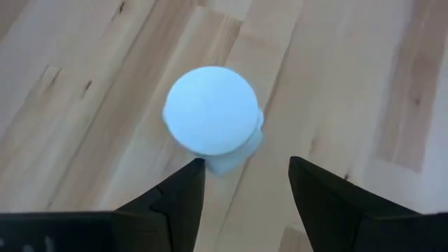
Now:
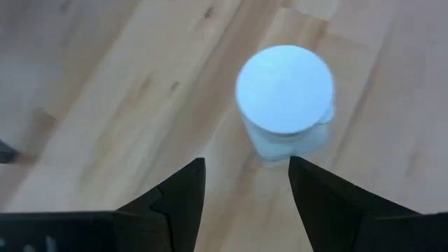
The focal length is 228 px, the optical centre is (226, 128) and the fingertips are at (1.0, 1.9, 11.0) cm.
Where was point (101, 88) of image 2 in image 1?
out of view
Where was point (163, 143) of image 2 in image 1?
[79, 146]
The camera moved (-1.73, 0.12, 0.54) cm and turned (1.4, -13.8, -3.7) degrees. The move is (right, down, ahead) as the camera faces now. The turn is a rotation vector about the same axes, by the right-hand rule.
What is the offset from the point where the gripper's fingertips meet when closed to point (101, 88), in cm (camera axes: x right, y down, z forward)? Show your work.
In image 1: out of view, so can't triangulate
Estimated depth ~ 20.5 cm
Right of the camera ~ -11.4 cm
Down from the camera ~ -3.6 cm
From the fingertips = (right, down, depth) - fingertips = (-11.4, -3.6, 20.5) - (1.0, 1.9, 11.0) = (-12.4, -5.5, 9.5) cm
Between the fingers? no
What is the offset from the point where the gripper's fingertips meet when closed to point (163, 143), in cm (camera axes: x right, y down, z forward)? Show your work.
In image 1: (79, 146)
Lens distortion: small, but the shift is too small to rely on once the turn is undone
Estimated depth ~ 18.3 cm
Right of the camera = (x - centre x) * depth / focal length = (163 - 226) * 18.3 / 228 = -5.1 cm
Down from the camera = (y - centre y) * depth / focal length = (143 - 128) * 18.3 / 228 = 1.2 cm
From the fingertips = (right, down, depth) - fingertips = (-5.1, 1.2, 18.3) - (1.0, 1.9, 11.0) = (-6.1, -0.7, 7.3) cm
Between the fingers? no
